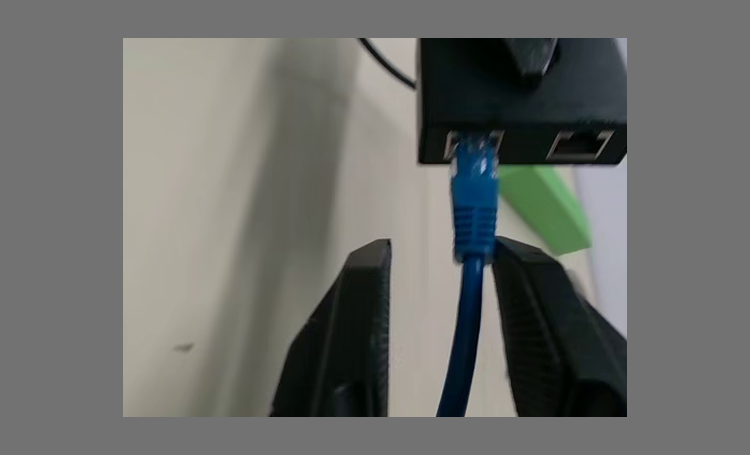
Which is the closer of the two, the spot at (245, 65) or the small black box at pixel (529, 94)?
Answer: The closer one is the small black box at pixel (529, 94).
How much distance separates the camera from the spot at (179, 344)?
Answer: Close to 14.3 cm.
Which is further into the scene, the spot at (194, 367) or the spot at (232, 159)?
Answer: It would be the spot at (232, 159).
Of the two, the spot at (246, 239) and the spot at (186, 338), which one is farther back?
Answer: I'd go with the spot at (246, 239).
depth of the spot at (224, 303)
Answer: It's about 16.2 cm away.
